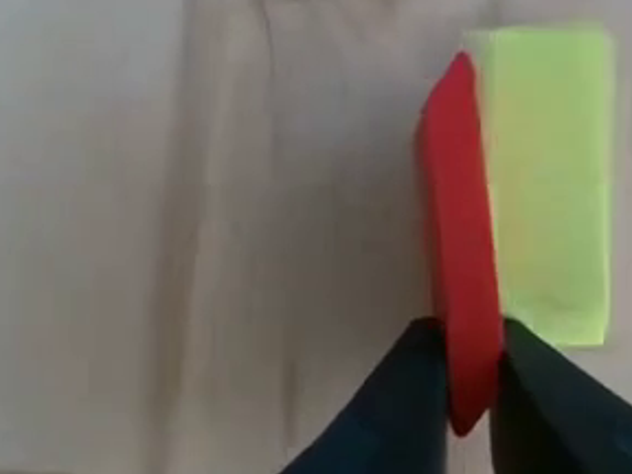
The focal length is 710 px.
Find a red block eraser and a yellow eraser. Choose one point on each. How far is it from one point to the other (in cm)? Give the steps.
Red block eraser: at (448, 130), depth ≈ 9.6 cm
Yellow eraser: at (547, 66), depth ≈ 10.7 cm
Gap in the image plane ≈ 1.9 cm
Depth gap = 10.7 - 9.6 = 1.1 cm
Distance = √(gap in the image plane² + depth gap²) = √(1.9² + 1.1²) = 2.2 cm
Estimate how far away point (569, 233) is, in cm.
10.7
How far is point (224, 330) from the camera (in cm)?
10.6
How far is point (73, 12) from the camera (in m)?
0.104
